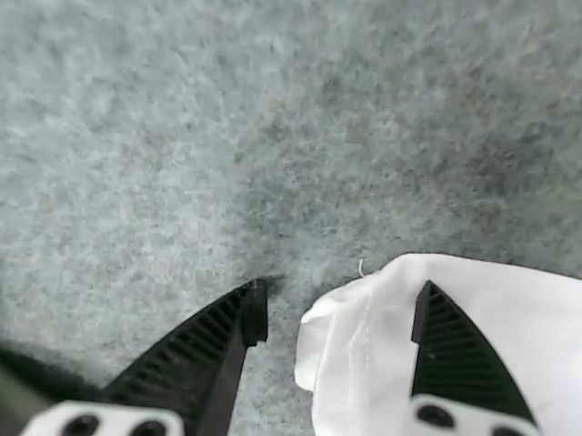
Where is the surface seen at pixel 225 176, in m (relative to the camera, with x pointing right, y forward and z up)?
(-0.014, 0.107, 0.010)

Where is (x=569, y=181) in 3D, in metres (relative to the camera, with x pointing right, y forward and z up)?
(0.074, 0.107, 0.009)

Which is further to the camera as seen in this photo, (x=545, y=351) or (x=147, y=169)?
(x=545, y=351)

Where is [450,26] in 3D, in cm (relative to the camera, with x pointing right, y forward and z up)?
(3.7, 9.1, 4.1)

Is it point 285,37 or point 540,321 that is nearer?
point 285,37

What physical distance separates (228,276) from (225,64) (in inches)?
2.28

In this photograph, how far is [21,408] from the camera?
0.128 meters

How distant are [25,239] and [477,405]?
0.389 feet

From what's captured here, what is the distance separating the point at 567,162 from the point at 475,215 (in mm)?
25

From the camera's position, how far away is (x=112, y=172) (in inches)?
4.22

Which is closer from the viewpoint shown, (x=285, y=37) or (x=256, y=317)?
(x=285, y=37)

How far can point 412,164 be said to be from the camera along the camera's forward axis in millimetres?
105

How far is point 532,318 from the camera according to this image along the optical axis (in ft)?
0.418

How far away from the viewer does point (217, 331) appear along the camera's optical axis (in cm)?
10.4

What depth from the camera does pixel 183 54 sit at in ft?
0.310

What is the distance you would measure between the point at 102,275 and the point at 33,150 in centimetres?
3.9

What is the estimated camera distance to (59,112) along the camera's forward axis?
10.1 cm

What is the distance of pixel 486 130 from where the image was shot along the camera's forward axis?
0.333 feet

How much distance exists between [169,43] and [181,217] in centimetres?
4.4

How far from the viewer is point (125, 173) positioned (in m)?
0.107
